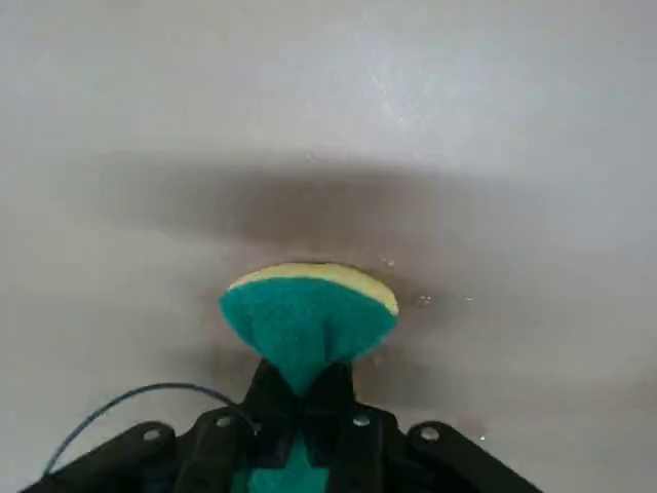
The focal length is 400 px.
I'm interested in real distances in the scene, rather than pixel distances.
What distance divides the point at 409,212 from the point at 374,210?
1.4 centimetres

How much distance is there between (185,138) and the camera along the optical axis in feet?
0.506

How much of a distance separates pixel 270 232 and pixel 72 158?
86 millimetres

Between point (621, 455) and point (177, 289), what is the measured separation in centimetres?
20.6

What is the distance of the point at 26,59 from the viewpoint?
152mm

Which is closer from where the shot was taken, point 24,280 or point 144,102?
point 144,102

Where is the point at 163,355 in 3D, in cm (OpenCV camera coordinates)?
(-7.6, 4.7, 17.8)

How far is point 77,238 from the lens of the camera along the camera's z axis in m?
0.167

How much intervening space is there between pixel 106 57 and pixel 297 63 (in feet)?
0.240

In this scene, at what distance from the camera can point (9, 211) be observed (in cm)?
16.7

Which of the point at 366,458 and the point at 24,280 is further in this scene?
the point at 24,280

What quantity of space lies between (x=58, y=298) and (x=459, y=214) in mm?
176

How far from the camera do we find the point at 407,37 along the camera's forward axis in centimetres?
14.0

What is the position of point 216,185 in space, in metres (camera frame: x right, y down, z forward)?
(-0.046, -0.026, 0.158)

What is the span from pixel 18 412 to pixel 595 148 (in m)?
0.278

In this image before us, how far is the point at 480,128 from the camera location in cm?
14.6

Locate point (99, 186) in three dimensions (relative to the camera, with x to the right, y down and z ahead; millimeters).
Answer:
(-95, -26, 161)

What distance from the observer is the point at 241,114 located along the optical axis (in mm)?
151

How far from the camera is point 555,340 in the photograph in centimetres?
16.2

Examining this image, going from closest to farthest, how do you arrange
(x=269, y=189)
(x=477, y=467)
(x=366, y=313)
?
(x=477, y=467)
(x=366, y=313)
(x=269, y=189)

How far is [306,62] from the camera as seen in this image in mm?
145

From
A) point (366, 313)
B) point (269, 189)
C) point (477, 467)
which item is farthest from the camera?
point (269, 189)

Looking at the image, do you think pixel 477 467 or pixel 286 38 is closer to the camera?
pixel 477 467
